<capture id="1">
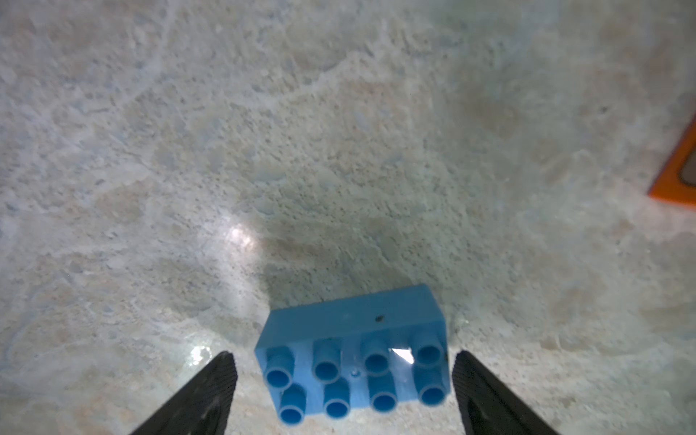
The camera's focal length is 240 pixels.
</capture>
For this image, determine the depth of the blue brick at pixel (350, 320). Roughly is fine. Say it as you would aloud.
Three inches
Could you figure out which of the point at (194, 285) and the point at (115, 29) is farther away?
The point at (194, 285)
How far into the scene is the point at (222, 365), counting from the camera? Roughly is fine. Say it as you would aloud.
Three inches
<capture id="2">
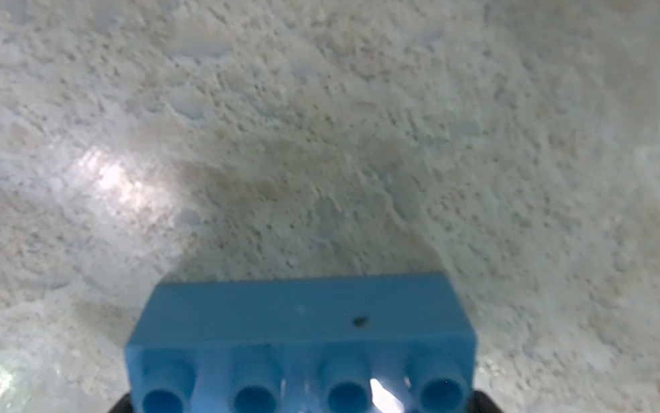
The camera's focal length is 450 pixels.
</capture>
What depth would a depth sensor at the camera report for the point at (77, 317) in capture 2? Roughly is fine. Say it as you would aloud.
Four inches
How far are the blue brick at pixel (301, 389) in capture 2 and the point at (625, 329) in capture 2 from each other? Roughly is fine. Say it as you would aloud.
Three inches
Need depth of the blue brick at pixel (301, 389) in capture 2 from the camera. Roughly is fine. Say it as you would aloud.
Three inches
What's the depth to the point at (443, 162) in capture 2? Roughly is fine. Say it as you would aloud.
Four inches
